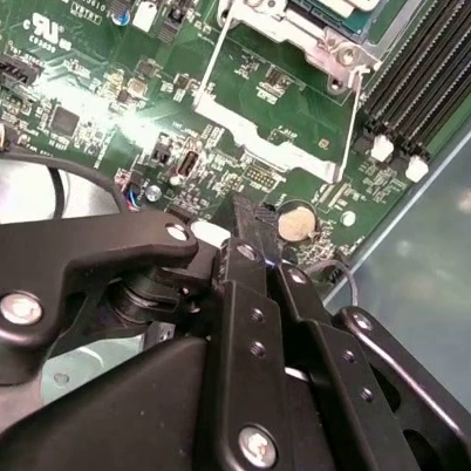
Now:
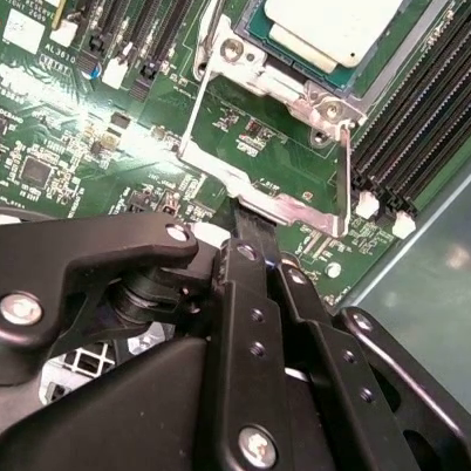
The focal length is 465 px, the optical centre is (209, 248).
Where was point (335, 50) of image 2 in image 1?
out of view
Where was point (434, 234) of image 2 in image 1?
[445, 181]
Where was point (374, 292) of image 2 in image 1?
[387, 241]
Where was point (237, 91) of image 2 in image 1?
[257, 39]
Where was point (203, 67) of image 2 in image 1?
[225, 14]
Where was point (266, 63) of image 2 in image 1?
[287, 9]
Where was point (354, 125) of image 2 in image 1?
[369, 71]
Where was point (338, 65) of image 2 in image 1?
[354, 8]
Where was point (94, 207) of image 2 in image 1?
[119, 156]
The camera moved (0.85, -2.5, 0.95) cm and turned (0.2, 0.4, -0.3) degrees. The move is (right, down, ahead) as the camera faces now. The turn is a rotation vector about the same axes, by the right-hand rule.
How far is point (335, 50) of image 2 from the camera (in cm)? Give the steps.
Same point in image 1: out of view, so can't triangulate
Depth ≈ 17.0 cm
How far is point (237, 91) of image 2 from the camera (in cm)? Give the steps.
Same point in image 1: (257, 39)
Lens distortion: small
Corrected for the turn = (257, 39) rotated by (-0.2, -0.4, 0.3) degrees = (255, 41)
Disparity in y = 41 - 91 = -50 px
Pixels from centre = 41 - 248 = -207 px
Depth = (focal length * move down - pixels from centre * move ahead) / disparity = (465 * (-2.5) - (-207) * 0.95) / (-50) = (-1162.5 - (-196.65)) / (-50) = -965.85 / (-50) = 19.3 cm
